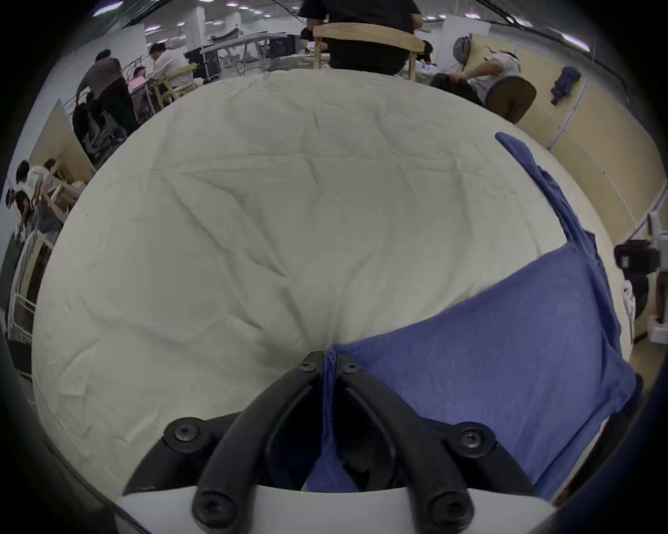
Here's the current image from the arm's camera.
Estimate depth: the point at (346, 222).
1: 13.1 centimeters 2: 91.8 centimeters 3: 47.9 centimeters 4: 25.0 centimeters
1
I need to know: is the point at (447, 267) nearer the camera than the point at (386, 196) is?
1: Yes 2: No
1
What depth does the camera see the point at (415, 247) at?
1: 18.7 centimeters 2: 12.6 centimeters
2
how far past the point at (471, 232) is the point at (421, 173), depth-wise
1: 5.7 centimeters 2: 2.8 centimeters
2
